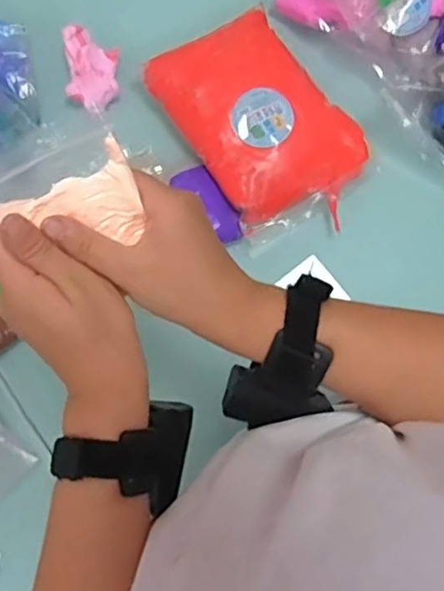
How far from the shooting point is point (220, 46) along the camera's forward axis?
2.232 feet

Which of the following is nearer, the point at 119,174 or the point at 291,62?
the point at 119,174

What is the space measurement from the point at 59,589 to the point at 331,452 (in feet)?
0.54

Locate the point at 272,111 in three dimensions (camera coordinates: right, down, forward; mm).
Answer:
(56, -207, 660)

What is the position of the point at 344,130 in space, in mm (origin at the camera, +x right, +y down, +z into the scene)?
(141, -192, 681)

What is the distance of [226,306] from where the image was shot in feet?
1.19

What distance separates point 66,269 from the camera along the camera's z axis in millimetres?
351

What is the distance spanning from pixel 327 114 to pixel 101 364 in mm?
452

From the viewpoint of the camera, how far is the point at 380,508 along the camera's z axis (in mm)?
239

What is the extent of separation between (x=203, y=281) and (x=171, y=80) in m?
0.39

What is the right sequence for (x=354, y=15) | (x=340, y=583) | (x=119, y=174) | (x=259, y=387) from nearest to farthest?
(x=340, y=583) < (x=119, y=174) < (x=259, y=387) < (x=354, y=15)

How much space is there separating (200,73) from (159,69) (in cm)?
4.7

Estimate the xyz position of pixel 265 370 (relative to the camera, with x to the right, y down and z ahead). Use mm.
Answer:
(27, 45, 379)

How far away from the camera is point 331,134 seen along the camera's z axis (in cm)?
67.3

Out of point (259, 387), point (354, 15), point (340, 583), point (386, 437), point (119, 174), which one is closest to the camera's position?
point (340, 583)

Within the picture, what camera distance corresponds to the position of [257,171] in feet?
2.18

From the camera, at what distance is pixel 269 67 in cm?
67.7

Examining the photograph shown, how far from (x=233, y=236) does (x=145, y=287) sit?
339 mm

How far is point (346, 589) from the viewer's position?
21.8 centimetres

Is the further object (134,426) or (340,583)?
(134,426)

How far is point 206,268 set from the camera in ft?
1.18

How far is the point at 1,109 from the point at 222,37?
272mm

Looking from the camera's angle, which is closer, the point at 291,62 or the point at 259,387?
the point at 259,387
